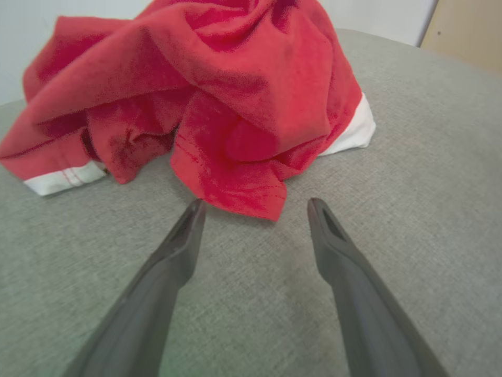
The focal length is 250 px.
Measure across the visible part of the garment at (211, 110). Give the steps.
Actual size ~ 20.5 cm
Edge pixels: (24, 110), (369, 110)
Size in the image = 369 - 24 = 345 px
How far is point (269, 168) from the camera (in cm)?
13.3
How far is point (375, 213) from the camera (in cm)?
14.7
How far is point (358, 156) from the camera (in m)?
0.18
